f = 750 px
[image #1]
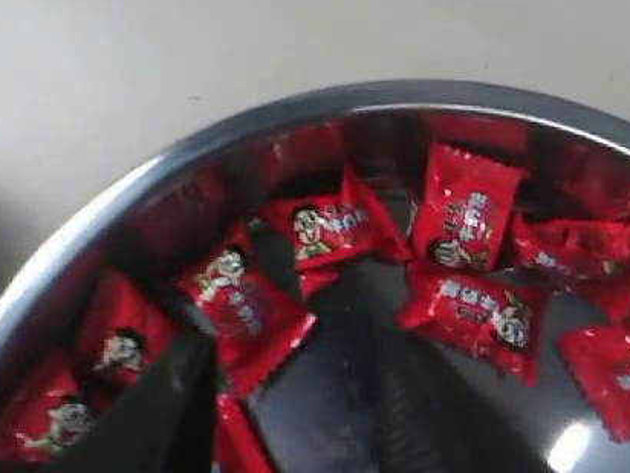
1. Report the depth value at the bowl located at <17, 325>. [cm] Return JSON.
{"result_cm": 17.7}
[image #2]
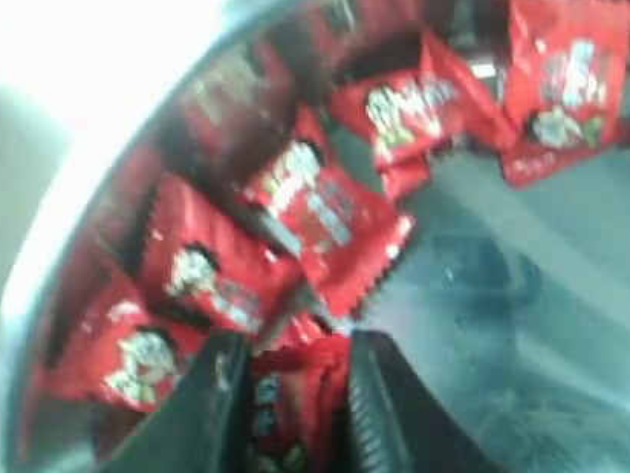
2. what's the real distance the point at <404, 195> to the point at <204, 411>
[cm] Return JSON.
{"result_cm": 10.1}
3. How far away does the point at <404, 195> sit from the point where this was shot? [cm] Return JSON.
{"result_cm": 17.2}
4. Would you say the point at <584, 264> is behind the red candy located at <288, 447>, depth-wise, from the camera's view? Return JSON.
{"result": true}
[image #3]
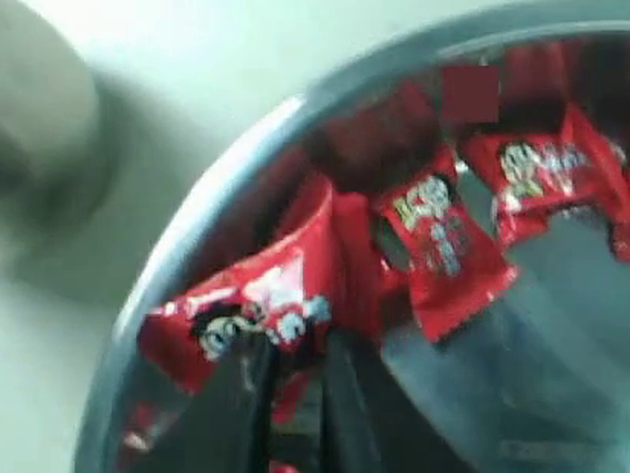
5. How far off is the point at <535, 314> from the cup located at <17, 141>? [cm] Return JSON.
{"result_cm": 12.9}
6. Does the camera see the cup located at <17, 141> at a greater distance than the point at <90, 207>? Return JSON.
{"result": false}
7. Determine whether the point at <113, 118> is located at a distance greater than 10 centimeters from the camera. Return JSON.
{"result": true}
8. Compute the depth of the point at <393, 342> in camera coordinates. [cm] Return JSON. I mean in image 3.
{"result_cm": 19.4}
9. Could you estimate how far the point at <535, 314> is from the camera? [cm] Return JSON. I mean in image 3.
{"result_cm": 19.0}
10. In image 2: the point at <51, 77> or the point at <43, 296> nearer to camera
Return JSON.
{"result": "point at <43, 296>"}
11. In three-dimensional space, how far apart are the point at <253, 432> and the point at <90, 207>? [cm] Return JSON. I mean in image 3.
{"result_cm": 14.3}
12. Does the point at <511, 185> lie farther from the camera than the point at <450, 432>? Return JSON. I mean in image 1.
{"result": true}
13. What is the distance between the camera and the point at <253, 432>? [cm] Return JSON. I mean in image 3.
{"result_cm": 8.9}
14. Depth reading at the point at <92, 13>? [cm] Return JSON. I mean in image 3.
{"result_cm": 22.2}
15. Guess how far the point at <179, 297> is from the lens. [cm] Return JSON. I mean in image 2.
{"result_cm": 17.0}
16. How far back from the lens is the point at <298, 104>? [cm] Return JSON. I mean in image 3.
{"result_cm": 16.7}
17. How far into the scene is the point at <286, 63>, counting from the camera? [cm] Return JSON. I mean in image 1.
{"result_cm": 22.5}
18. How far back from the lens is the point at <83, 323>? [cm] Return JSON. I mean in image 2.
{"result_cm": 16.2}
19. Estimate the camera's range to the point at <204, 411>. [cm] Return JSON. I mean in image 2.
{"result_cm": 7.9}
